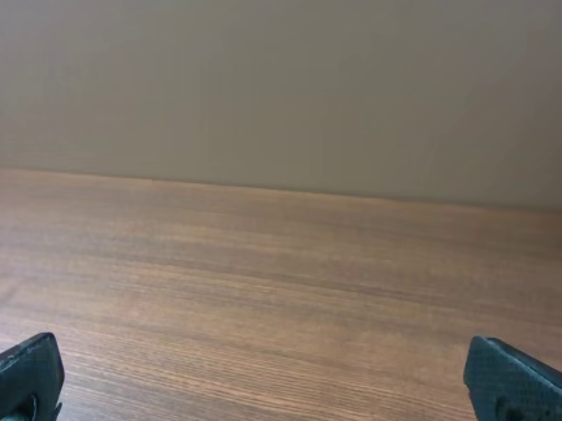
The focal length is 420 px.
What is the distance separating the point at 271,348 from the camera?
353 mm

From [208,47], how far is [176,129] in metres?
0.137

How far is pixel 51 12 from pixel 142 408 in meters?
0.569

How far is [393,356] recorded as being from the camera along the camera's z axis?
34.3 cm

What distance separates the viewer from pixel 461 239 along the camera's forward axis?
1.661 ft

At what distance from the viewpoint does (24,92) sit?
0.671 m

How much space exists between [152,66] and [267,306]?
1.301 ft

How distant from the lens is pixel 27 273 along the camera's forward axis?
454 millimetres

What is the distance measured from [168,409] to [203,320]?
0.096 meters

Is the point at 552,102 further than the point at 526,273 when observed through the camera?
Yes

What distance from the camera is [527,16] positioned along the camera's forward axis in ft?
1.544

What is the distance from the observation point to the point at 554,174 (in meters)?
0.547

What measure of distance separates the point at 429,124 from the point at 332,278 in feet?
0.846

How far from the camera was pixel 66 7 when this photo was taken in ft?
1.918

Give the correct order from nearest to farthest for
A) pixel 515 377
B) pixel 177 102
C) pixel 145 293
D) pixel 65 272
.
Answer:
pixel 515 377 → pixel 145 293 → pixel 65 272 → pixel 177 102

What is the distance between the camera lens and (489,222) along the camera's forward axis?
1.778ft

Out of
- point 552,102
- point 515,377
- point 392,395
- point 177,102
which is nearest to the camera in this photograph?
point 515,377

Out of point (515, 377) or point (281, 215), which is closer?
point (515, 377)

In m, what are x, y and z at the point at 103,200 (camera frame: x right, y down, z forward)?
(-0.264, -0.015, 0.623)

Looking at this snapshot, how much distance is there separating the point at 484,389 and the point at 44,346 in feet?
0.304

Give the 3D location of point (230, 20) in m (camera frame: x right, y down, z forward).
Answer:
(-0.065, -0.250, 0.544)

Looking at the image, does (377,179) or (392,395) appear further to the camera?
(377,179)

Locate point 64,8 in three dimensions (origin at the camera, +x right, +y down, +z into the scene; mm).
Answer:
(-309, -289, 587)
